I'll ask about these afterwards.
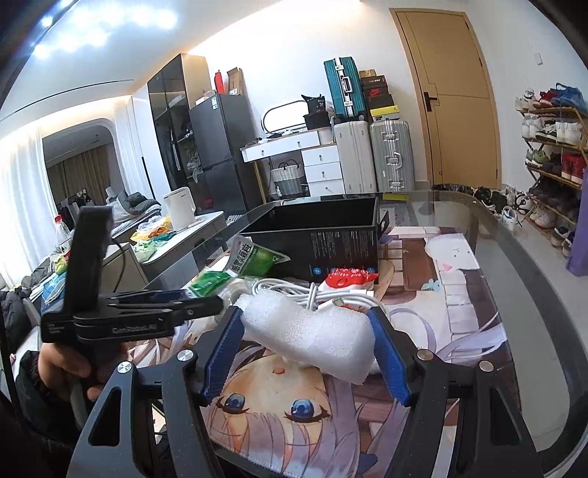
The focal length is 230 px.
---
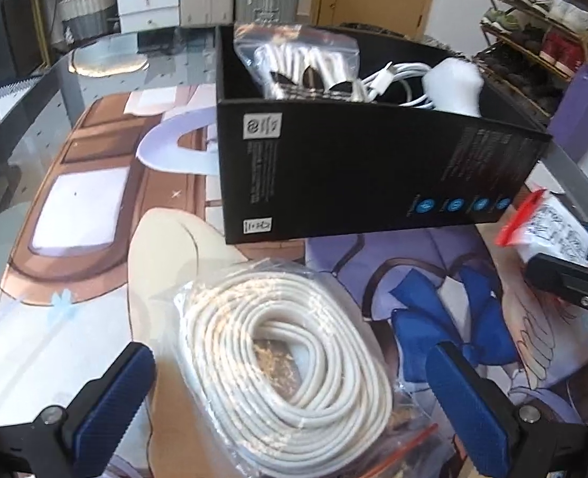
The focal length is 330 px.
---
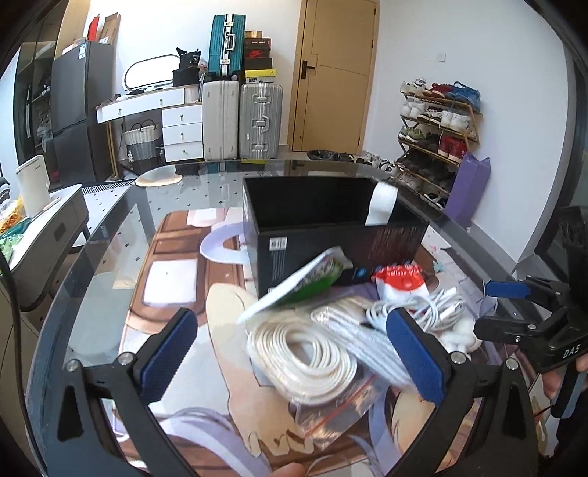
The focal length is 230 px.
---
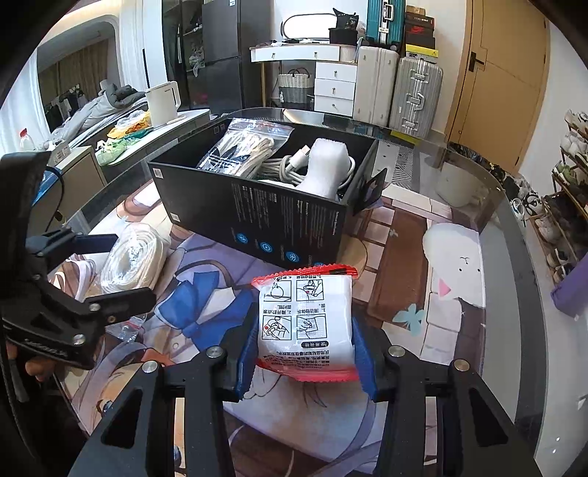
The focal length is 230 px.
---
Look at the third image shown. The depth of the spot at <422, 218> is 8.4 inches.
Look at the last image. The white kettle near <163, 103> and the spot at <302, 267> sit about 45.7 inches from each other.
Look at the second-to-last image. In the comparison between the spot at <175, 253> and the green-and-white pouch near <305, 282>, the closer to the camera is the green-and-white pouch near <305, 282>.
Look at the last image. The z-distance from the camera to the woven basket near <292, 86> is 64.4 inches.
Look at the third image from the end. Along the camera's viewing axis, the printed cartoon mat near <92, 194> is 6.6 inches out.
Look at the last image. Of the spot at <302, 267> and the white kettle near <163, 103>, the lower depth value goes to the spot at <302, 267>.
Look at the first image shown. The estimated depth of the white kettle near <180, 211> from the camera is 43.5 inches.
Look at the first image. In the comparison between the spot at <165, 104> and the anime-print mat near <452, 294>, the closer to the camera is the anime-print mat near <452, 294>.
